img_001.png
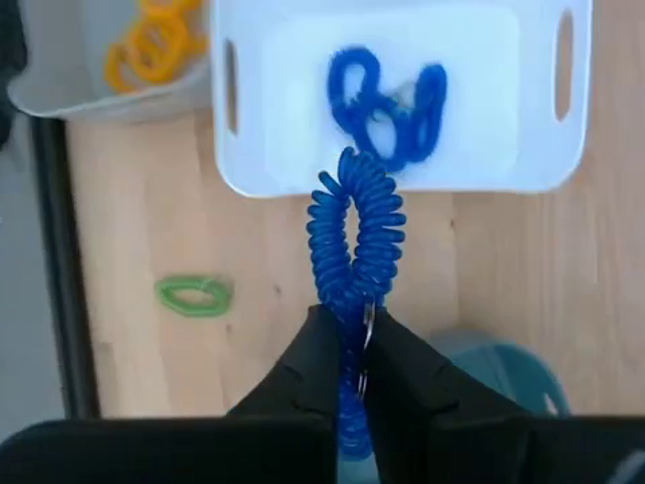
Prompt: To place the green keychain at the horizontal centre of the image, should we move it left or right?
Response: Right.

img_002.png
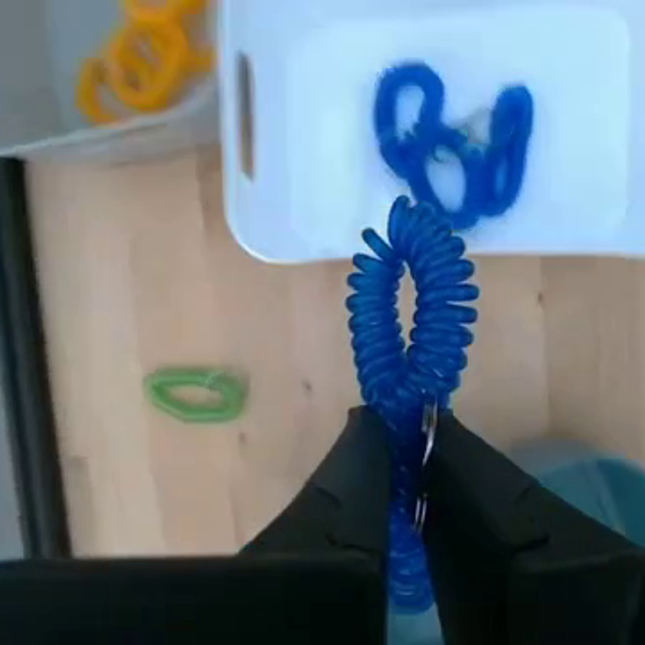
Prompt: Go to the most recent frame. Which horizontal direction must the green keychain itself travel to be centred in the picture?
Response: Right.

